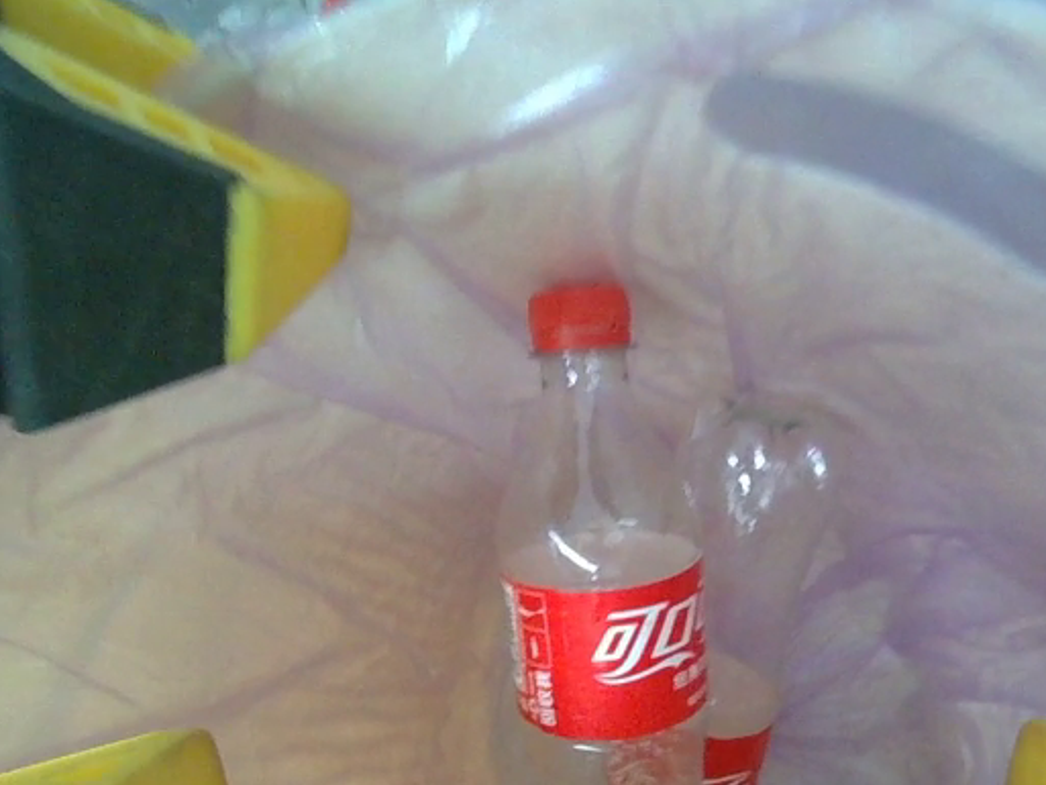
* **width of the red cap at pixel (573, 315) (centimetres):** 1.8
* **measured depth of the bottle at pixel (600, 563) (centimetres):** 23.1
